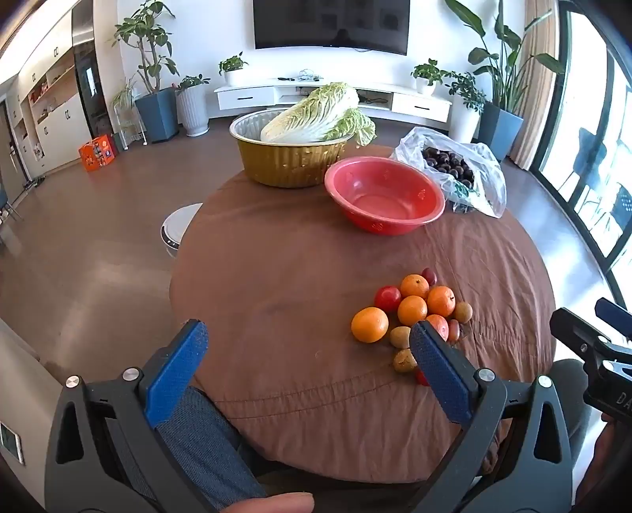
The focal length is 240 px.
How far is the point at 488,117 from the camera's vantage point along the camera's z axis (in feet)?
4.955

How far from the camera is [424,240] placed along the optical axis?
35.5cm

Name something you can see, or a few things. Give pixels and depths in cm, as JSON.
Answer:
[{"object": "red tomato", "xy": [387, 298], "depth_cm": 26.0}, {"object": "round table", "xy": [276, 284], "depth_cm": 30.1}, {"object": "red bowl", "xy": [385, 193], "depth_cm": 43.1}, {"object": "gold foil pan", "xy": [288, 161], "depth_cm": 39.2}, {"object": "cabbage", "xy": [316, 115], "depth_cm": 38.3}]

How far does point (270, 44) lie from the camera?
153.6 cm

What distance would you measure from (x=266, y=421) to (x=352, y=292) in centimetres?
18.0

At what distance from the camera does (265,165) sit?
407mm

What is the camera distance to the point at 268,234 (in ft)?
1.184

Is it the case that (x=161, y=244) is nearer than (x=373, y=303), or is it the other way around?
(x=373, y=303)

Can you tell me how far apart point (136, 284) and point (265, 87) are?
1.775 metres

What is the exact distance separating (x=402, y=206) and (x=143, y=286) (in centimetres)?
105.0

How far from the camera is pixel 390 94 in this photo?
1642 mm

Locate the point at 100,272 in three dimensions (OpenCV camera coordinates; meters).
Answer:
(-1.101, 0.102, 0.937)

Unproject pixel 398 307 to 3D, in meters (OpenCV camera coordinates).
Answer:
(0.101, 0.061, 0.257)

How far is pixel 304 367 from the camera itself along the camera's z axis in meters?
0.230

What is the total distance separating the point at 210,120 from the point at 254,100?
0.606 m

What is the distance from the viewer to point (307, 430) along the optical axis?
185mm

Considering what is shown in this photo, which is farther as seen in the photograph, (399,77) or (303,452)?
(399,77)

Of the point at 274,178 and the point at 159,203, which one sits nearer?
the point at 274,178
